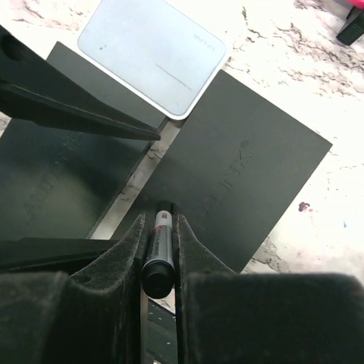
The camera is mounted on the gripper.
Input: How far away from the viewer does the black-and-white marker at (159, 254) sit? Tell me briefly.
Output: Roughly 10.0 centimetres.
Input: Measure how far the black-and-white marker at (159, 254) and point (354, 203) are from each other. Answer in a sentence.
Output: They're about 20.8 centimetres apart.
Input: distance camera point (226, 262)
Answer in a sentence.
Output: I'd say 23.0 centimetres.
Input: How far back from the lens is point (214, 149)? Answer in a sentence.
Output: It's about 22.1 centimetres away.
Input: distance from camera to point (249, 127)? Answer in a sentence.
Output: It's 21.8 centimetres away.
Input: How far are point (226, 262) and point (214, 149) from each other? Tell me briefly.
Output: Roughly 8.7 centimetres in a straight line.
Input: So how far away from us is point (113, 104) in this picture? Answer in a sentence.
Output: The depth is 22.1 centimetres.
